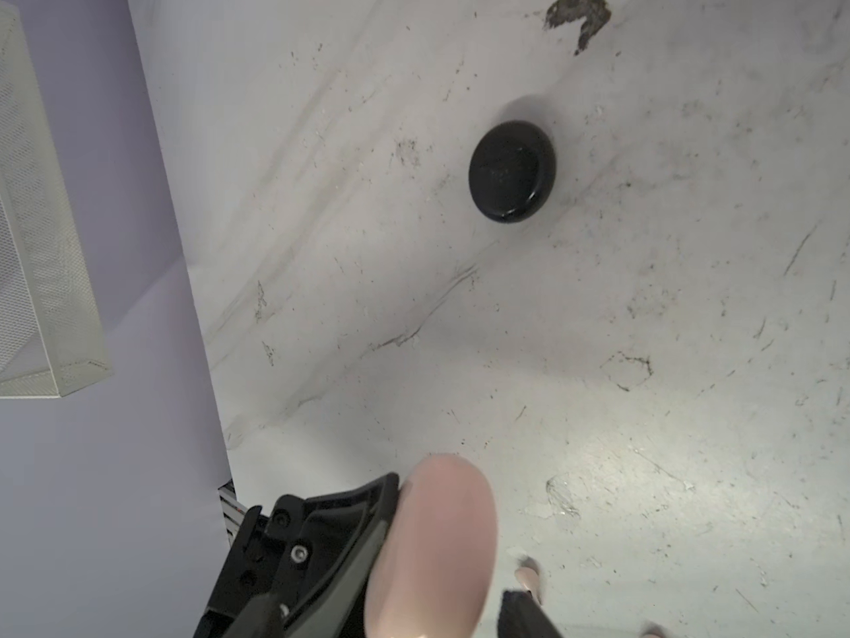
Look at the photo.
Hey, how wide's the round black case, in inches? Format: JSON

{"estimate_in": 1.9}

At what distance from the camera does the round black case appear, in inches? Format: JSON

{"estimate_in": 9.3}

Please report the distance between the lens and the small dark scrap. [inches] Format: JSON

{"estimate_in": 8.5}

